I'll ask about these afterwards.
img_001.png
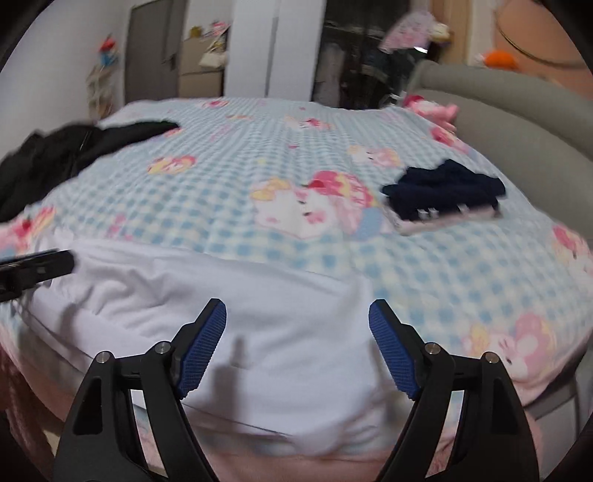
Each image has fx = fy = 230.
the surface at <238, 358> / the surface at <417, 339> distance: 0.10 m.
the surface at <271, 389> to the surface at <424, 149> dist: 0.65 m.
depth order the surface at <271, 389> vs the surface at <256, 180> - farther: The surface at <256, 180>.
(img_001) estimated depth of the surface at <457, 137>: 0.64 m.
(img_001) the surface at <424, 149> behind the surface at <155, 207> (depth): 0.26 m.
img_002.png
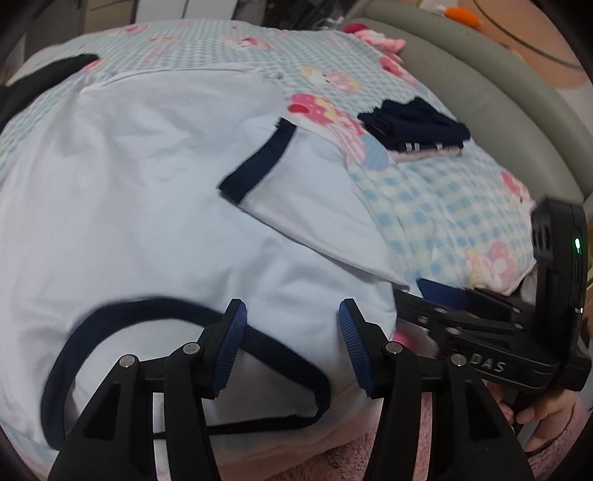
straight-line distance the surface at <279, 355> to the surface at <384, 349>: 0.06 m.
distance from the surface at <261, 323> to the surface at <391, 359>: 0.07 m.
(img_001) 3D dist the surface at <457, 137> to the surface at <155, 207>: 0.97 m.
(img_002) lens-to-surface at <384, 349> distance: 0.07 m.
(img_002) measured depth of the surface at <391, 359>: 0.07 m.
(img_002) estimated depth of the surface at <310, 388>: 0.11 m.
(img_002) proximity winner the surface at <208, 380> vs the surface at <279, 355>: The surface at <208, 380>.
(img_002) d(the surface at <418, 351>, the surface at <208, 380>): 0.15 m.
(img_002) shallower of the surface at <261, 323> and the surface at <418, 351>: The surface at <261, 323>.
